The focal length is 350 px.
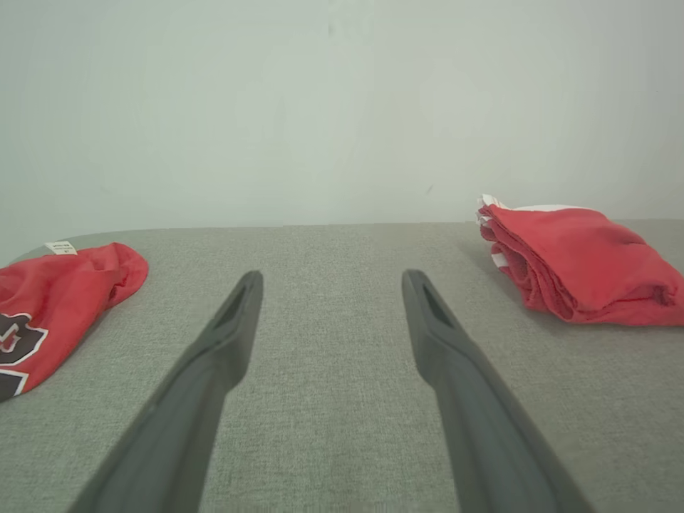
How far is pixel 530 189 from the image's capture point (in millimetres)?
670

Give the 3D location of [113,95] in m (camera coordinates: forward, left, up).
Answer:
(0.527, 0.362, 0.257)

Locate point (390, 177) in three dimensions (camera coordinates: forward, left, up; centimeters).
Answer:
(63.2, -8.7, 14.4)

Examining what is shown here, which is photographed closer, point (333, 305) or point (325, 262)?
point (333, 305)

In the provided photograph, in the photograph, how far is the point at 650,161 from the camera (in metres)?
0.672

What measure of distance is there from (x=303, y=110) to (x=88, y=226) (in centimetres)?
44.3

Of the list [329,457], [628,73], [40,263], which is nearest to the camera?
[329,457]

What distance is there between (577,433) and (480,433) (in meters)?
0.198

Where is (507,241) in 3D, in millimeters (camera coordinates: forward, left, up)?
(318, -151, 14)

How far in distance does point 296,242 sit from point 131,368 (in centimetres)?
22.6

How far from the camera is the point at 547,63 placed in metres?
0.580

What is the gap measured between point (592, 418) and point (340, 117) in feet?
1.716

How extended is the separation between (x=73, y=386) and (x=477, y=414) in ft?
0.870

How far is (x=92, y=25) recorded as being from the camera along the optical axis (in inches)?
19.19

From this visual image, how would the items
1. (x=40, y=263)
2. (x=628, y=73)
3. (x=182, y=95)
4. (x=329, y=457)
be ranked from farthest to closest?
(x=628, y=73) > (x=182, y=95) > (x=40, y=263) > (x=329, y=457)

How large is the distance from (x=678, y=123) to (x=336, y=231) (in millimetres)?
709

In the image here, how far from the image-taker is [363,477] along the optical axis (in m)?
0.179

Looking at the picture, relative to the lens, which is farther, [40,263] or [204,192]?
[204,192]

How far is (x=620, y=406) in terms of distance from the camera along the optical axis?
8.67 inches

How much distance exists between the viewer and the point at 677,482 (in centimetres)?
18.1

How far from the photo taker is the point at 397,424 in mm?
204

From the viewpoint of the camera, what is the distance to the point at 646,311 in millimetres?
268

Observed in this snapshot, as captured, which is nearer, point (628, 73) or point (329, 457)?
point (329, 457)
